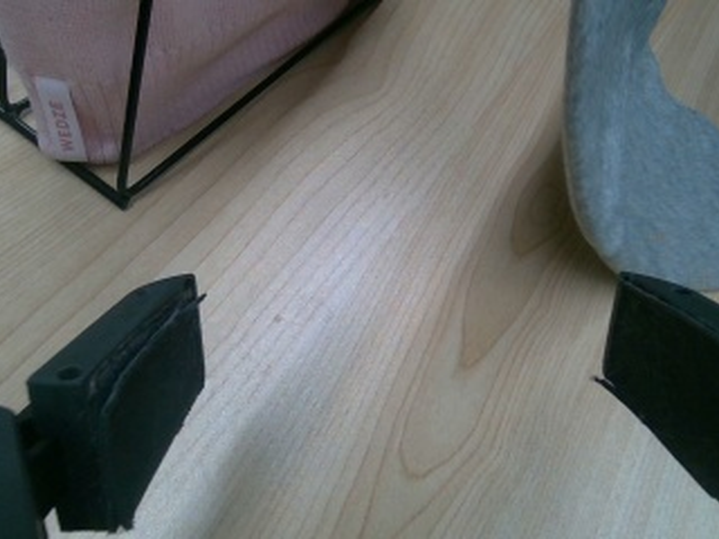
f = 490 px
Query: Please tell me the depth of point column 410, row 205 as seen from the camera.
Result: 20.5 centimeters
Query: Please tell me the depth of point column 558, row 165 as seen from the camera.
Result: 22.9 centimeters
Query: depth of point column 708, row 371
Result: 7.1 centimeters
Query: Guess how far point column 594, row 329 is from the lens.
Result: 19.1 centimeters
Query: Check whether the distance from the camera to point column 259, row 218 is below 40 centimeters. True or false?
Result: true
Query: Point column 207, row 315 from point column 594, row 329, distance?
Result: 14.6 centimeters
